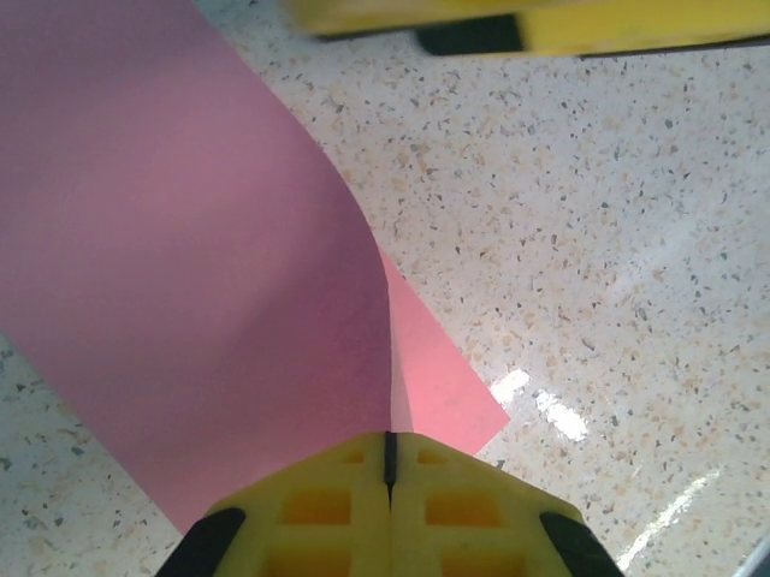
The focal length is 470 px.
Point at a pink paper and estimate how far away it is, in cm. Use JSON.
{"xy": [194, 285], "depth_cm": 13.9}
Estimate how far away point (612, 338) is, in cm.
17.3
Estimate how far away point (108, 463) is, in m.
0.131
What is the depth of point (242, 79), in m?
0.146
